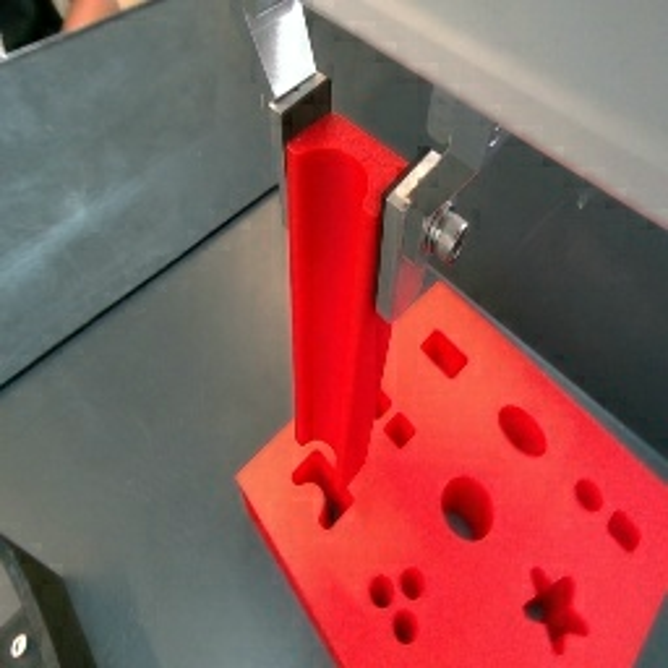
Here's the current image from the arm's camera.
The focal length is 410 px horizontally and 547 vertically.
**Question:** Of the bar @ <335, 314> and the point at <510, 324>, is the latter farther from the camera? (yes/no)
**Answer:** yes

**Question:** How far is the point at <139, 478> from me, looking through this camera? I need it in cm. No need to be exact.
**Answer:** 35 cm

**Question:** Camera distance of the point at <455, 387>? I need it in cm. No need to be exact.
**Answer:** 33 cm

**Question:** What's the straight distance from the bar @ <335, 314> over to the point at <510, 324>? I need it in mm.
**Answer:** 313 mm

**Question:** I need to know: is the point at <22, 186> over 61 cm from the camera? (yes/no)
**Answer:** no

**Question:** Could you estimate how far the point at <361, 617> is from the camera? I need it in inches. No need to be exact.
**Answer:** 10 in

